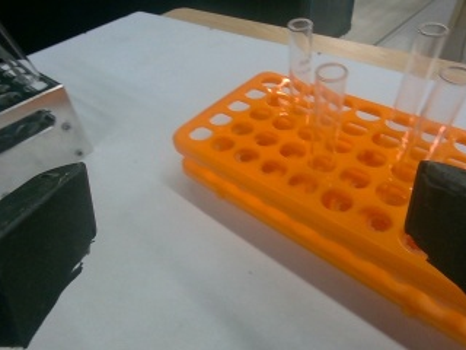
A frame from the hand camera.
**I want a half-size crop that excludes the test tube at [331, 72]. Which half do I discard, right or left?
(A) right
(B) left**
A

**Compared with panning left, does panning the camera right carry more or less chance of the test tube blocking the middle of the view?
(A) more
(B) less**
A

**Where should a text box go to avoid covering the orange rack at [337, 209], left or right?
(A) left
(B) right**
A

**To look directly at the orange rack at [337, 209], should a person sharing the camera's viewpoint turn left or right?
(A) right
(B) left**
A

